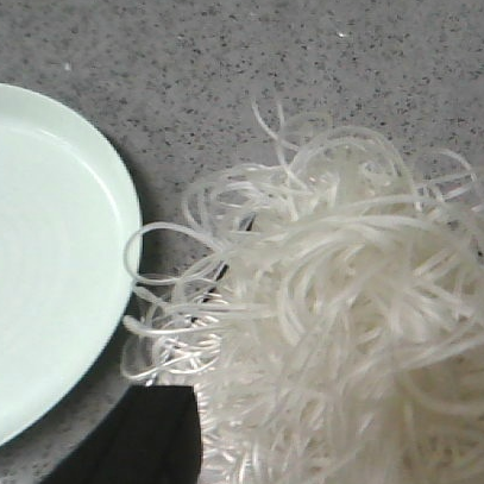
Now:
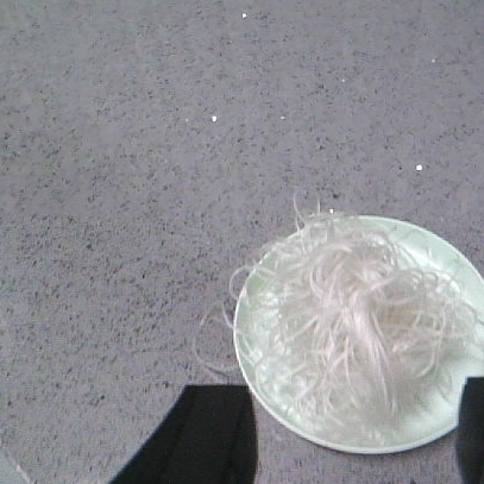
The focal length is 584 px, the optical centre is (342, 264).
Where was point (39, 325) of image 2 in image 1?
out of view
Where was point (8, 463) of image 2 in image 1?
out of view
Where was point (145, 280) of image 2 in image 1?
out of view
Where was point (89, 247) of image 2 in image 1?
out of view
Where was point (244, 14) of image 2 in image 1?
out of view
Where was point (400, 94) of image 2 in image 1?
out of view
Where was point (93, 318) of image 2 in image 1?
out of view
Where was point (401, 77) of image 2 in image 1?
out of view
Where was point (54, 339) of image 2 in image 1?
out of view
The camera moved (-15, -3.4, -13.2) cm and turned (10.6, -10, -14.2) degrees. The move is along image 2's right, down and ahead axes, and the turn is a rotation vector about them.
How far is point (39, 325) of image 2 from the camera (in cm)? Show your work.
In image 1: out of view, so can't triangulate
Estimated depth ≈ 41.7 cm
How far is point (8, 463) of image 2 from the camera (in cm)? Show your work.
In image 1: out of view, so can't triangulate
Estimated depth ≈ 36.6 cm
